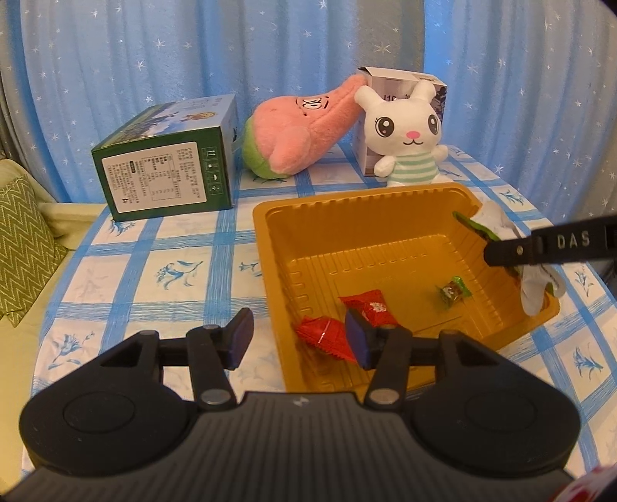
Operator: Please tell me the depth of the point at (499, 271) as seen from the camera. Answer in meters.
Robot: roughly 0.269 meters
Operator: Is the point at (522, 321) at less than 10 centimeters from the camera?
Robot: no
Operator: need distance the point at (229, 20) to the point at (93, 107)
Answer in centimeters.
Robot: roughly 53.1 centimeters
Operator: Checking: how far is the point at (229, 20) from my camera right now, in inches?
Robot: roughly 20.3 inches
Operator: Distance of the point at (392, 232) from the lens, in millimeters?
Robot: roughly 337 millimeters
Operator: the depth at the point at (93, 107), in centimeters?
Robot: roughly 67.1 centimeters
